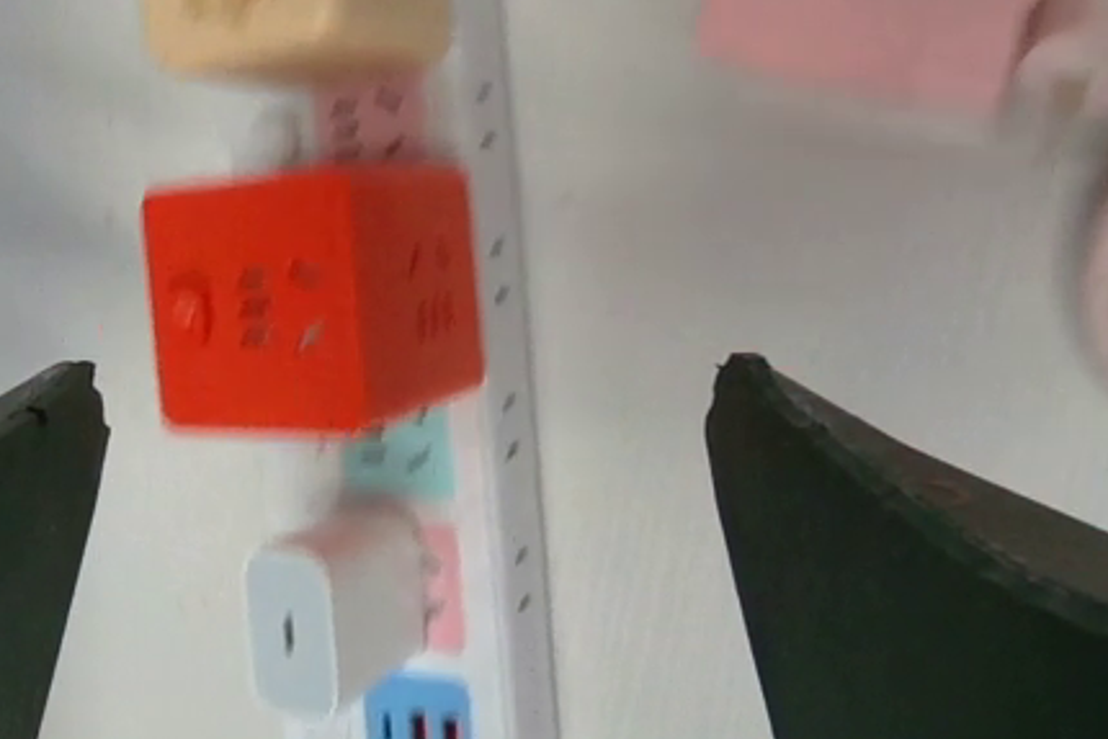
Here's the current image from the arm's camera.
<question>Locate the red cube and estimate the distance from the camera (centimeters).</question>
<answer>column 313, row 294, 24.1 cm</answer>
